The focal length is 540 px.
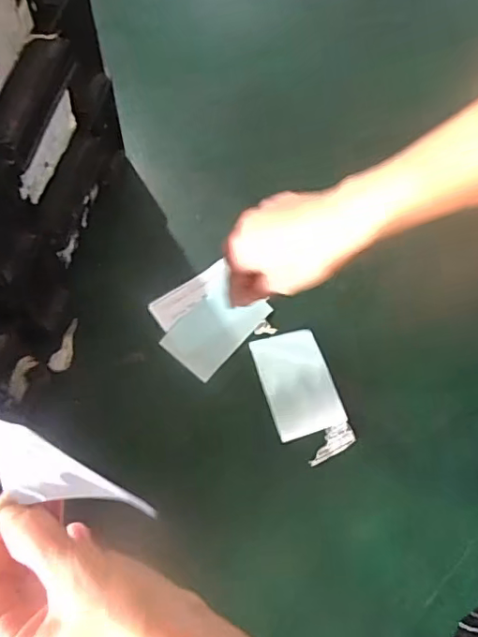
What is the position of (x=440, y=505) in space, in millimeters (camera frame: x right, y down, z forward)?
(182, 170, 493)

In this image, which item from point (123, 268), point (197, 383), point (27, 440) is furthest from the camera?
point (123, 268)

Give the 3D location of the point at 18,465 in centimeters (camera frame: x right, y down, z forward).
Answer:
(-11.0, 7.3, 26.3)

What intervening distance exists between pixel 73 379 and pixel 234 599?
240 mm

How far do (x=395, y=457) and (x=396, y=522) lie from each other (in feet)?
0.187

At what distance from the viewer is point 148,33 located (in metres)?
0.717

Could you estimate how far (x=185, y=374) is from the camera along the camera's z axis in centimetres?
51.8

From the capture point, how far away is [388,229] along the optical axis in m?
0.350

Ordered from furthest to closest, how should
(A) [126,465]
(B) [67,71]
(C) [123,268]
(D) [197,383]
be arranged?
(C) [123,268] → (D) [197,383] → (A) [126,465] → (B) [67,71]

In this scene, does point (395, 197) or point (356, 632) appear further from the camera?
point (356, 632)

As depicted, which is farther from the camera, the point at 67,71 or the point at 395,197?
the point at 67,71

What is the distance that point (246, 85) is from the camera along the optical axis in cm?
68.4

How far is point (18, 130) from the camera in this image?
1.211 ft

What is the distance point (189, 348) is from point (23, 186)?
0.691 ft

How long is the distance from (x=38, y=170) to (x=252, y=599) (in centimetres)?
39.4

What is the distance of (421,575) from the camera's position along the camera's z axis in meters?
0.463

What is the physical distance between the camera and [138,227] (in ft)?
2.024

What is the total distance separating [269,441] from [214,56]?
0.501m

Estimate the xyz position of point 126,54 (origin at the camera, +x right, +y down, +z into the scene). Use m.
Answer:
(-0.144, -0.333, 0.686)

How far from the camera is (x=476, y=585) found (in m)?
0.463

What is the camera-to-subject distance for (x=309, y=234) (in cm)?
35.4

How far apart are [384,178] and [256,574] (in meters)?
0.326

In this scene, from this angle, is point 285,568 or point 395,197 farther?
point 285,568
